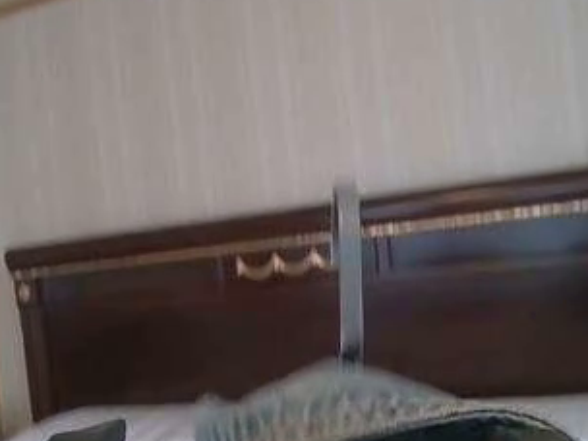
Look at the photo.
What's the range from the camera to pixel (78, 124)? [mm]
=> About 2363 millimeters.
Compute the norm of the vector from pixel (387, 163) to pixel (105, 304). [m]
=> About 0.941 meters.
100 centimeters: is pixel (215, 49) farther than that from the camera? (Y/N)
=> Y
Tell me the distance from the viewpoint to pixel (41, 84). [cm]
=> Approximately 241.6 centimeters.
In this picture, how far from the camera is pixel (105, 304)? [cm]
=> Estimated at 227.1 centimeters.
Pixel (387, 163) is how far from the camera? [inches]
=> 79.7 inches, roughly.
